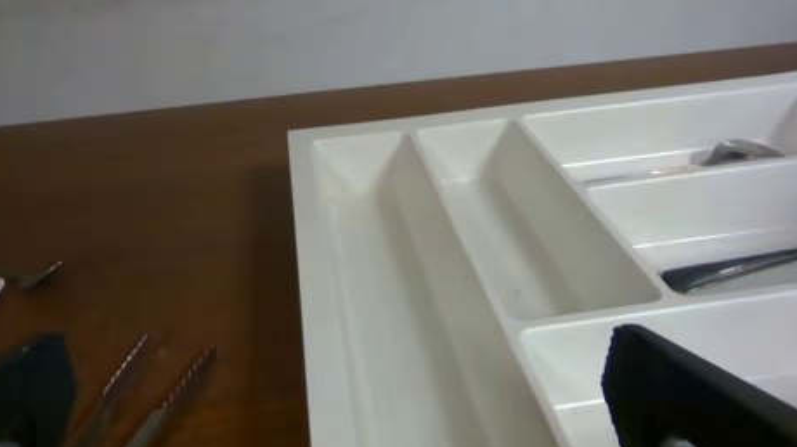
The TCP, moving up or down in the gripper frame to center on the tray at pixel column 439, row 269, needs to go 14.2 cm down.
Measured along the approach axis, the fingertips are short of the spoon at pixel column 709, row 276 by 20.2 cm.
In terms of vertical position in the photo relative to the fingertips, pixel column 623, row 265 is further up.
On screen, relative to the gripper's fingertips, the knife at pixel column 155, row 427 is lower.
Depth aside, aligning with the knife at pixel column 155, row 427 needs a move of 9.3 cm to the left and 16.8 cm down.
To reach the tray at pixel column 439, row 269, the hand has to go right.
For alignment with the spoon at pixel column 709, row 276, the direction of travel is right.
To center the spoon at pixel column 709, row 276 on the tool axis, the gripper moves 22.2 cm to the right and 14.0 cm down.
